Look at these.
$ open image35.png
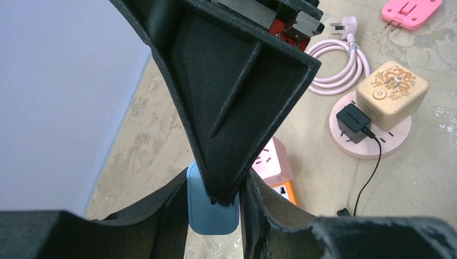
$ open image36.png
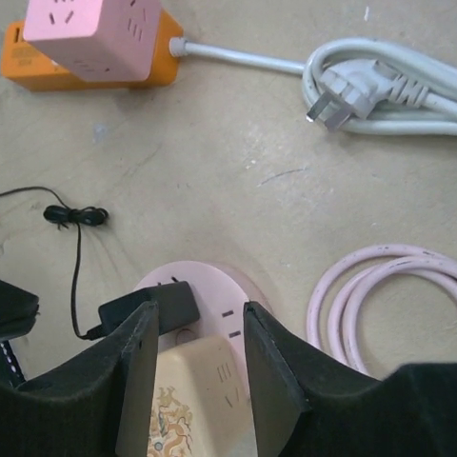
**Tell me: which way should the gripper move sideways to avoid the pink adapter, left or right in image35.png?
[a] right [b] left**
b

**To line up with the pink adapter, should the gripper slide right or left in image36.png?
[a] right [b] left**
b

